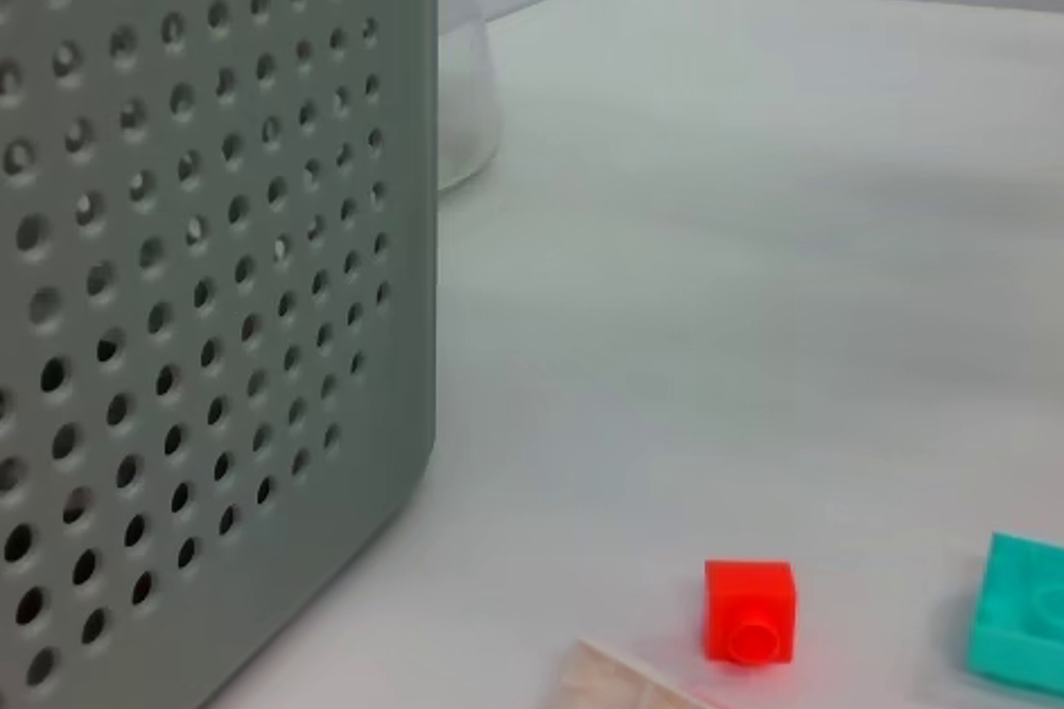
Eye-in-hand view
Query: Poking the red block @ (748,610) so it moves away from the image's vertical centre line: right or left side?
Result: left
Query: If x were measured leftward from the right edge, which of the red block @ (748,610) and the image centre would have the higher x, the centre or the object?
Result: the centre
